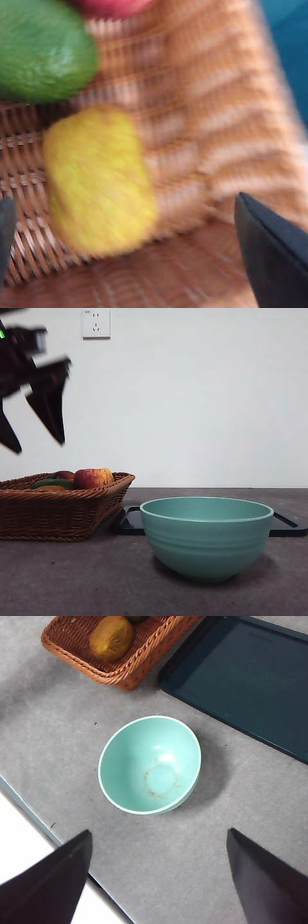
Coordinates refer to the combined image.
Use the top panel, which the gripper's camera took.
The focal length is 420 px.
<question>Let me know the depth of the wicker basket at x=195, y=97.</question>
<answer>Roughly 24.0 centimetres</answer>
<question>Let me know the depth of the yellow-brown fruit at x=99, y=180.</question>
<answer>Roughly 18.7 centimetres</answer>
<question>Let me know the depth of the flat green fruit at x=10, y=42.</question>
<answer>Roughly 19.0 centimetres</answer>
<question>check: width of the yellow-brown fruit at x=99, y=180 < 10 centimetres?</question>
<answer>Yes</answer>
